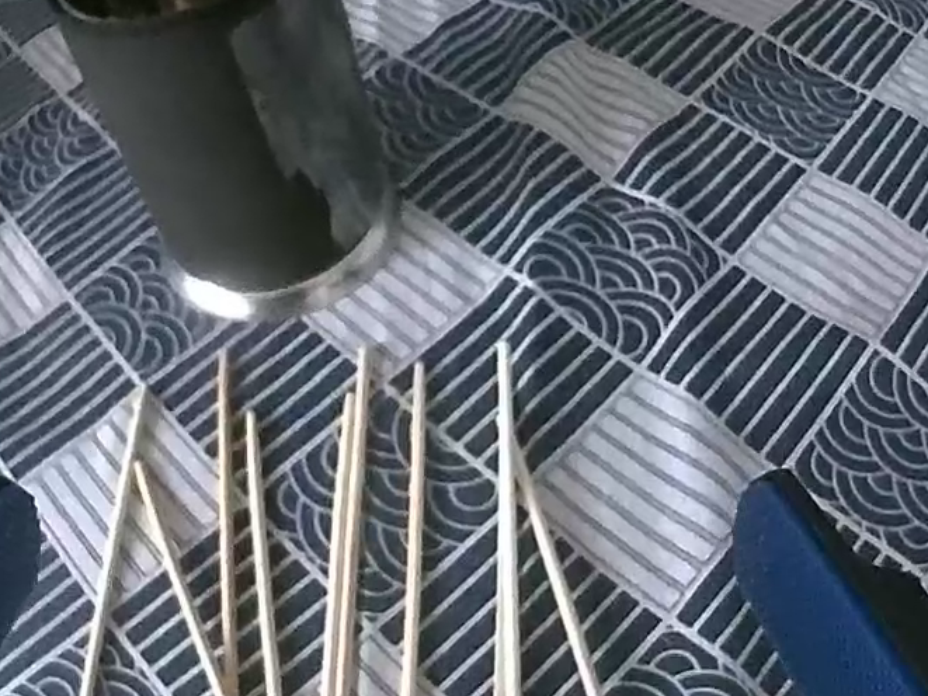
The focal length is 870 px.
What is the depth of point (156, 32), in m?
0.270
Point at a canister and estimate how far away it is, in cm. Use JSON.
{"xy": [225, 122], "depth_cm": 30.2}
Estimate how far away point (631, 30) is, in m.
0.469
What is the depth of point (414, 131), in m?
0.443
